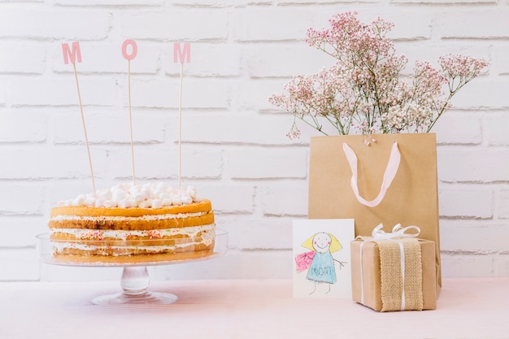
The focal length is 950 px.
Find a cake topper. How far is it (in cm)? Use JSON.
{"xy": [73, 58], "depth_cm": 132.1}
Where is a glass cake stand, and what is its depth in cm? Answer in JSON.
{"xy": [128, 265], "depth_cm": 119.8}
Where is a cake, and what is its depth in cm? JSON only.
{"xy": [132, 225], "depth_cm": 121.5}
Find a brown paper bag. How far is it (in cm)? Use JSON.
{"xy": [376, 184], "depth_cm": 130.0}
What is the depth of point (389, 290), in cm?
120.8
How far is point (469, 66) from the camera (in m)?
1.338
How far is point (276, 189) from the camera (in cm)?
147.9
